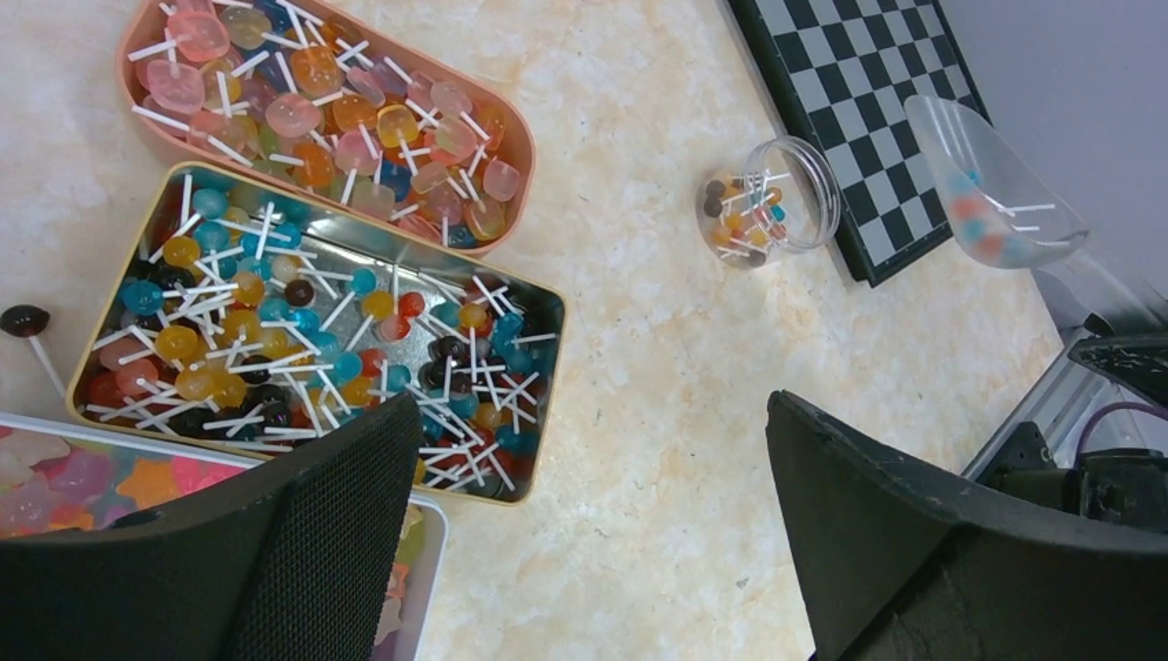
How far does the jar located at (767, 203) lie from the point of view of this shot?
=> 45.4 centimetres
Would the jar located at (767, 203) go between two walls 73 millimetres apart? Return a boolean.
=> False
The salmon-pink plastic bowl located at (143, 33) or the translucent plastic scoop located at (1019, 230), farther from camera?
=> The translucent plastic scoop
